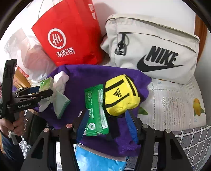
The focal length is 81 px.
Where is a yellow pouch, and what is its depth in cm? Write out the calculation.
Location: (121, 96)
Edges: (104, 102), (135, 87)
Apparent size = √((135 - 104)² + (102 - 87)²) = 34 px
Real size ≈ 7.7 cm
Depth = focal length × real size / apparent size = 81 × 7.7 / 34 = 18.3 cm
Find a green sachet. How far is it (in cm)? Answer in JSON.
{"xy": [96, 109], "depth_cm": 18.0}
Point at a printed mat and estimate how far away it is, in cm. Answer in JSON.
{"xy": [175, 105], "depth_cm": 15.9}
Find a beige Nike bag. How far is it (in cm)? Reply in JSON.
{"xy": [154, 48], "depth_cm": 15.3}
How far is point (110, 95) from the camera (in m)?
0.191
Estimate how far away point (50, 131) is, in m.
0.063
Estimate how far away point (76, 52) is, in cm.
24.0
